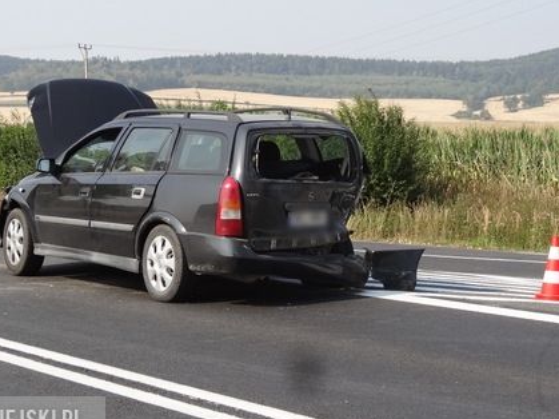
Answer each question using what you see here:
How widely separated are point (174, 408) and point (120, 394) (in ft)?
2.56

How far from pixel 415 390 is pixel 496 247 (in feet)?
71.6

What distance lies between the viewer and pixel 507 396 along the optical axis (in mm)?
12929

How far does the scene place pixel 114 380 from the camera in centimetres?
1369

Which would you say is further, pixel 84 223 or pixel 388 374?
pixel 84 223

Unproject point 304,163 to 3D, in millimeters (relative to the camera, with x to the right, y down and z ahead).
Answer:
(246, -446, 21189)

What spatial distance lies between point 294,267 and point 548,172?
110ft

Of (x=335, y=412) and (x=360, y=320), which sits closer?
(x=335, y=412)

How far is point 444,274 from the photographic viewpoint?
2443 cm

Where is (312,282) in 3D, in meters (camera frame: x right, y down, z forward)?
(0.33, 0.72, 21.57)

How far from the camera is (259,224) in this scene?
1914cm

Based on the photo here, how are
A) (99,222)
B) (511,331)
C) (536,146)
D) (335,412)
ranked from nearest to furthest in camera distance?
(335,412), (511,331), (99,222), (536,146)

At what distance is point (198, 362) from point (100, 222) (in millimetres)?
6569

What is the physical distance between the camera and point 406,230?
126 ft

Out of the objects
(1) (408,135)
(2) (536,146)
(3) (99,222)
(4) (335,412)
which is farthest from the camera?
(2) (536,146)

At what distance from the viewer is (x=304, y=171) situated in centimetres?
2092

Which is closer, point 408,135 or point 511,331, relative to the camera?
point 511,331

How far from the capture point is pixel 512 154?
53.8m

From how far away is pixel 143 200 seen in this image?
2015 cm

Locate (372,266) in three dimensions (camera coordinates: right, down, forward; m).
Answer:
(0.91, 0.55, 21.21)

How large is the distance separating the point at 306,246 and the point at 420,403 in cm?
708

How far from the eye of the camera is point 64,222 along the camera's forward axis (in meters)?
22.1

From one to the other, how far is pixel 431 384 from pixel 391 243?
2302 cm
